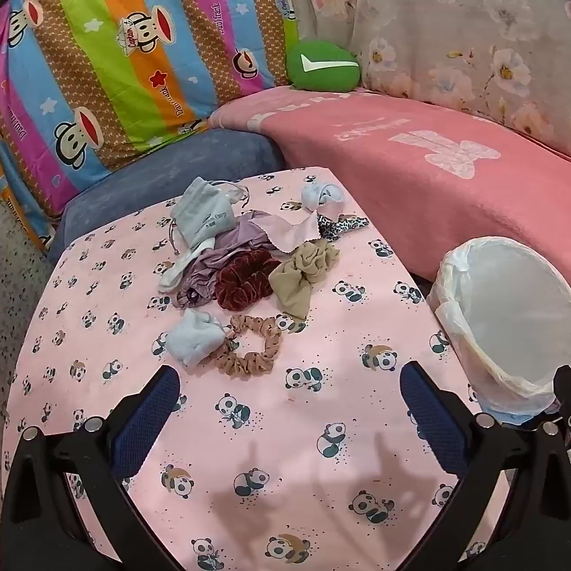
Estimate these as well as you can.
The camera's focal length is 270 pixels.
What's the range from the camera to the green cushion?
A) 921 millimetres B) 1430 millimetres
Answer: A
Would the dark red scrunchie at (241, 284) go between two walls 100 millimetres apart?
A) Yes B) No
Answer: A
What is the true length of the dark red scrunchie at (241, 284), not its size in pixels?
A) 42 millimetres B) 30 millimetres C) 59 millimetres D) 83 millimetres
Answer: D
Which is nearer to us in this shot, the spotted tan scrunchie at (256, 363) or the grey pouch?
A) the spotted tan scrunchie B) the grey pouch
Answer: A
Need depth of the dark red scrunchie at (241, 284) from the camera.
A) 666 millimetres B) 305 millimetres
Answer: B
